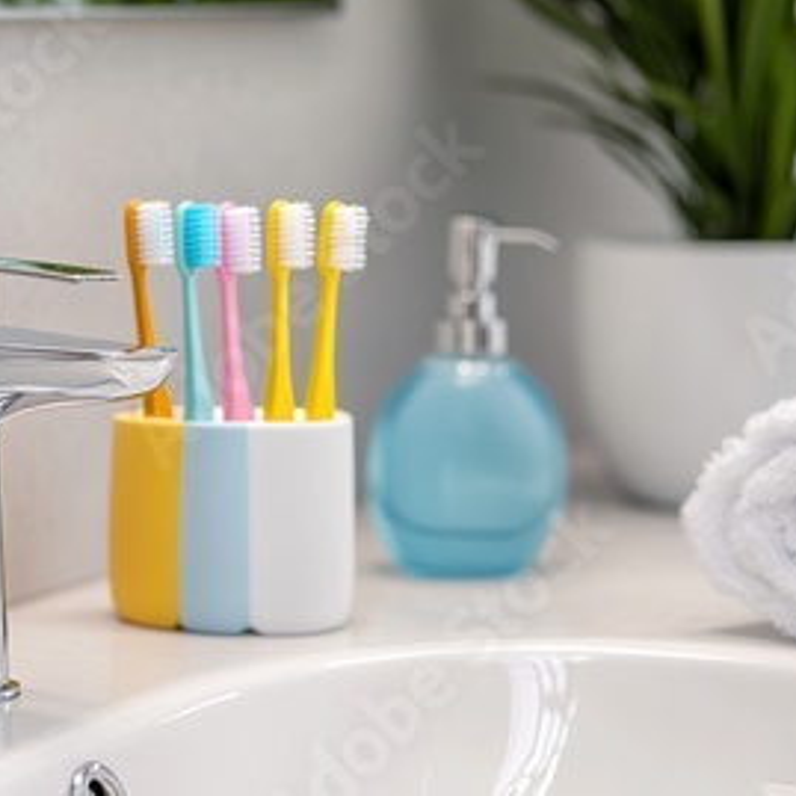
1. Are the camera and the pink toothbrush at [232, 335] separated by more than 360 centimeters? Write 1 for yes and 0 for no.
0
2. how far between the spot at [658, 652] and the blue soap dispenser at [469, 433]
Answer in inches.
About 7.3 inches apart.
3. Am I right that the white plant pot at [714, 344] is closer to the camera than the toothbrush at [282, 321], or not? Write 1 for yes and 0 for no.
0
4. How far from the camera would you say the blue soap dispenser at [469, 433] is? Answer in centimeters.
It's about 169.0 centimeters away.
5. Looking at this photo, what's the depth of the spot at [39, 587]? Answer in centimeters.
I'd say 164.6 centimeters.
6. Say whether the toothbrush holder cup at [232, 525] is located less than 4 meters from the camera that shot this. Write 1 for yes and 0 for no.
1
